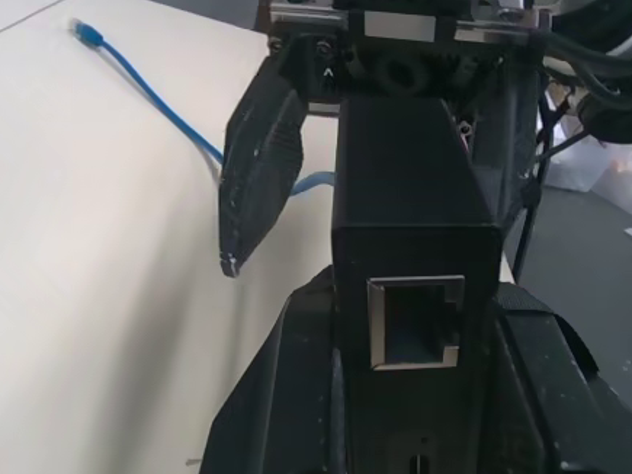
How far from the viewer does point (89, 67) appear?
448 mm

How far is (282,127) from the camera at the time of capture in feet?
0.493

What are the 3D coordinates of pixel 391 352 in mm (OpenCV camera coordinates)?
(10, 15, 75)

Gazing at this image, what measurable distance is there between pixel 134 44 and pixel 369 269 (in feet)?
1.624

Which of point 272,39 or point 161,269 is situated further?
point 161,269

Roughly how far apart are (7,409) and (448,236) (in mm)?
197

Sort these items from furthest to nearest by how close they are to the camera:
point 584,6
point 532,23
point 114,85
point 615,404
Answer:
point 114,85 → point 584,6 → point 532,23 → point 615,404

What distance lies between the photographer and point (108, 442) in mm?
208

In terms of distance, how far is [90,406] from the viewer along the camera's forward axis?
0.217m

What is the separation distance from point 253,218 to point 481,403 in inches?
3.04

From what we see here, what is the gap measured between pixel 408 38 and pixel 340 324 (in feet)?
0.328

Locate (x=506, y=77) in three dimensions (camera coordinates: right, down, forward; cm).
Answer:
(5.1, -4.3, 15.1)

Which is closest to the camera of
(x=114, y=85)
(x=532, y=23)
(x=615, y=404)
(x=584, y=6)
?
(x=615, y=404)

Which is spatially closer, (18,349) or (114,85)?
(18,349)

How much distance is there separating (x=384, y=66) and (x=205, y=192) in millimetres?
214

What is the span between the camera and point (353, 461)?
3.26 inches

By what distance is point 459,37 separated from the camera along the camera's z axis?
146 mm

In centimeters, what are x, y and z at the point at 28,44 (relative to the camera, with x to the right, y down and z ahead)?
(-22.2, -14.9, 45.4)

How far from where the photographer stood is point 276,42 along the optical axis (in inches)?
6.44

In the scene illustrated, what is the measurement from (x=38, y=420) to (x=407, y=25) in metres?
0.182

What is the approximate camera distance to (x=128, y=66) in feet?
1.497

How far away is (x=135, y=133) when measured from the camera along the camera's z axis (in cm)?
38.8

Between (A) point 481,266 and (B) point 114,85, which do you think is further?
(B) point 114,85
